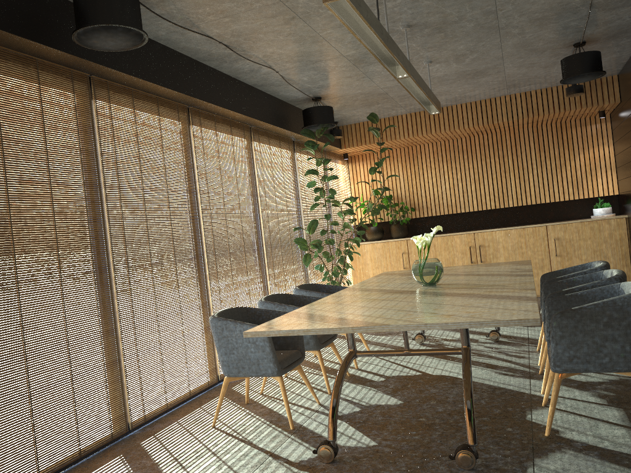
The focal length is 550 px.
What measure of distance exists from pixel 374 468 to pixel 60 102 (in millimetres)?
3566

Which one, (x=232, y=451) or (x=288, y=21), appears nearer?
(x=232, y=451)

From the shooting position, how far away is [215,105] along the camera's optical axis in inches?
238

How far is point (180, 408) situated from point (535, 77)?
22.1 ft

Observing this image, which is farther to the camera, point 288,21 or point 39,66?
point 288,21

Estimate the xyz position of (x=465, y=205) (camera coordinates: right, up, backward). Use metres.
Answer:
(2.90, 0.60, -10.56)

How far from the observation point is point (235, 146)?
6.89m

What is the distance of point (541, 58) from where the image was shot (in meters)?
7.20

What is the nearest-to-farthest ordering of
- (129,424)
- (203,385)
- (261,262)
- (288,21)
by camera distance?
(129,424) < (288,21) < (203,385) < (261,262)

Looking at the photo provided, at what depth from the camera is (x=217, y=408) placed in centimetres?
460

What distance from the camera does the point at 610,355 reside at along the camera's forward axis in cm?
351

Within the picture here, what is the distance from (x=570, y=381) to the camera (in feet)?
15.6

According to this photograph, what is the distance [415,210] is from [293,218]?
137 inches

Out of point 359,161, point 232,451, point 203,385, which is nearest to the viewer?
point 232,451

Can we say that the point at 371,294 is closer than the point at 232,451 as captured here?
No

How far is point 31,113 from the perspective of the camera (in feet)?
13.2

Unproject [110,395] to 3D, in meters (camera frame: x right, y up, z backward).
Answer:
(-1.67, -1.30, -4.47)

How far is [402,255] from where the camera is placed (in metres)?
10.3

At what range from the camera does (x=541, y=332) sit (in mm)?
5810

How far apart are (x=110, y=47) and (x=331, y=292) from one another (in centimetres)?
379

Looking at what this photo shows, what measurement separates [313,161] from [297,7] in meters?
4.77

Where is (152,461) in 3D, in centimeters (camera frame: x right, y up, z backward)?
(-119, -164, -398)

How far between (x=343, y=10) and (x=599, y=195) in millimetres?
8047
